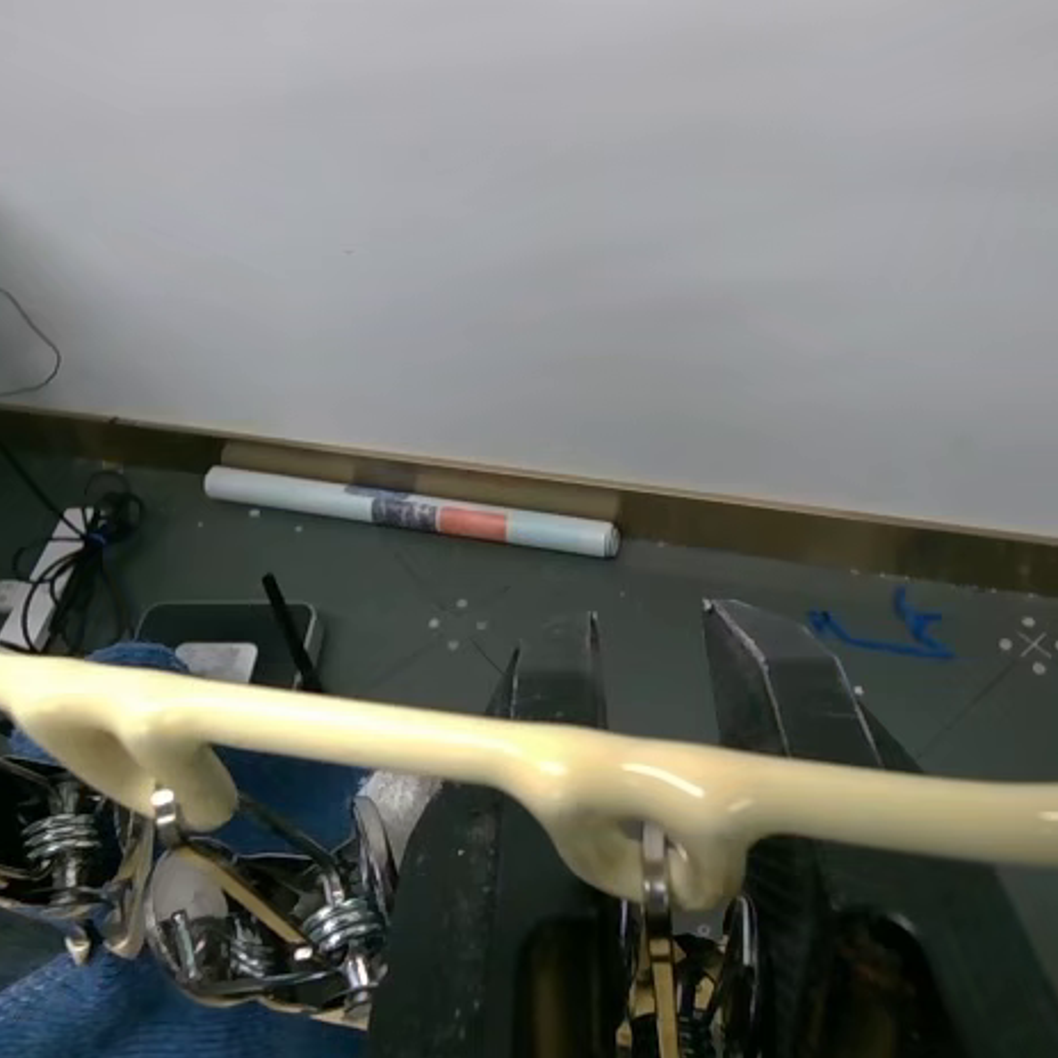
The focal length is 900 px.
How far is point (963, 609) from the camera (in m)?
1.06
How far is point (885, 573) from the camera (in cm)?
110.7
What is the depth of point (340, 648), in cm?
109.9
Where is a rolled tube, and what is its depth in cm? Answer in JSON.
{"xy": [411, 511], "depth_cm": 119.7}
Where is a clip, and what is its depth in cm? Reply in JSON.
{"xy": [657, 958], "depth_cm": 6.9}
